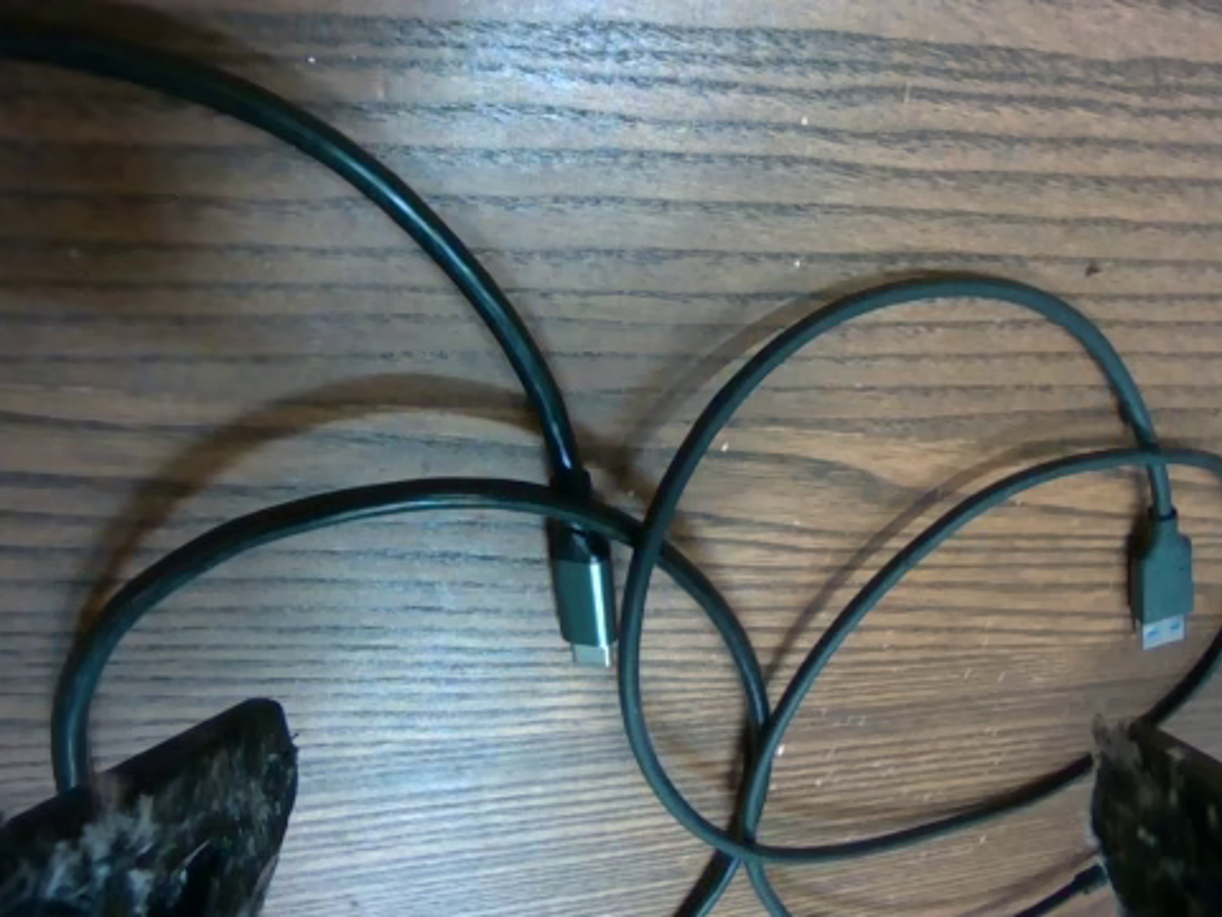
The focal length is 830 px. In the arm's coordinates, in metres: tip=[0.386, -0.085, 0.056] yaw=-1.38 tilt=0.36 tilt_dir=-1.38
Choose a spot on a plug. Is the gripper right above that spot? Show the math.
Plug: pixel (1164, 556)
Going straight down, the gripper lands at: (587, 525)
Gap right in the picture ~ 0.146 m
Gap up in the picture ~ -0.038 m
Picture right, in the arm's axes = (cos(yaw), sin(yaw)) = (cos(-1.38), sin(-1.38)) = (0.190, -0.982)
Picture up, in the arm's axes = (-sin(yaw), cos(yaw)) = (0.982, 0.190)
Move = gap right * picture right + gap up * picture up = 0.146 * (0.190, -0.982) + (-0.038) * (0.982, 0.190) = (-0.010, -0.151) m
Target = tip + move = (0.386, -0.085) + (-0.010, -0.151) = (0.376, -0.236) m
Length of the move = sqrt((-0.010)**2 + (-0.151)**2) = 0.151 m
Lined up (within 0.02 m)? 0.151 >= 0.02, so no
